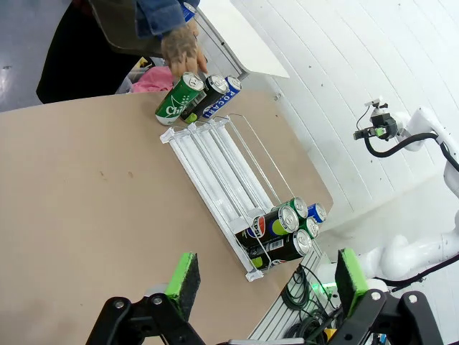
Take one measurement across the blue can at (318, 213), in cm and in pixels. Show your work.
Physical span: about 5.2 cm
Edges: (310, 204), (324, 220)
Apparent span = sqrt((324 - 310)^2 + (220 - 204)^2) = 21 px
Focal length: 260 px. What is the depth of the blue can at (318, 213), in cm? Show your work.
Distance from the camera = focal length * physical span / apparent span = 260 * 5.2 / 21 = 64.4 cm
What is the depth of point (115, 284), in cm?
35.4
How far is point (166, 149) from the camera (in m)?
0.551
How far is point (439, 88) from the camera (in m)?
1.184
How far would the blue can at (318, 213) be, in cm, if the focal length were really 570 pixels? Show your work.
Distance from the camera = focal length * physical span / apparent span = 570 * 5.2 / 21 = 141.1 cm
